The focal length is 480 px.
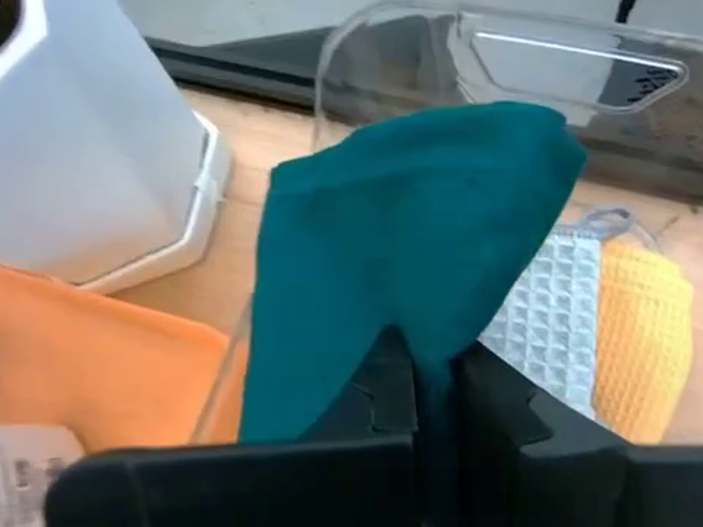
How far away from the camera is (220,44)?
33.2cm

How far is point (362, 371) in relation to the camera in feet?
0.266

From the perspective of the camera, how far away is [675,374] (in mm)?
202

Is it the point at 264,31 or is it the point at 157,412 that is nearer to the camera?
the point at 157,412

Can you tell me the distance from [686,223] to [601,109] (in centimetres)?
7.8

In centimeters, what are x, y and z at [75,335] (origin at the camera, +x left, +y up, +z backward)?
(15.7, -4.2, -28.3)

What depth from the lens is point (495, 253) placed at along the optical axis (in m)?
0.093

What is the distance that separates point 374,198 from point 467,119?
29 mm

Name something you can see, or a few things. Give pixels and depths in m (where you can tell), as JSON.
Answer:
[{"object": "clear plastic bin", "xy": [563, 60]}, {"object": "waffle-weave grey cloth", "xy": [548, 330], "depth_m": 0.172}, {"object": "soft dark-green cloth", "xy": [402, 249], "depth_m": 0.106}]

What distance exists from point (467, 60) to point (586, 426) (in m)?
0.183

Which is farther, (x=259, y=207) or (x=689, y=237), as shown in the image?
(x=259, y=207)

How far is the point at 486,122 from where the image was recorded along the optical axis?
0.109 metres

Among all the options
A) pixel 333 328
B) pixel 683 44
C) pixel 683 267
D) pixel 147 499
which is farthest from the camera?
pixel 683 267

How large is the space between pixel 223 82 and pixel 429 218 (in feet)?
0.849

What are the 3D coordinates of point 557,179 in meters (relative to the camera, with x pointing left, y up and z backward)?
(-0.046, 0.019, -0.102)

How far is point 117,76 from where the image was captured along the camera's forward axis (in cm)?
18.5

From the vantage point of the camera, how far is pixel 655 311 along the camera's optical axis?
0.677 feet

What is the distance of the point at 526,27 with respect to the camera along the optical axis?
18.1 cm
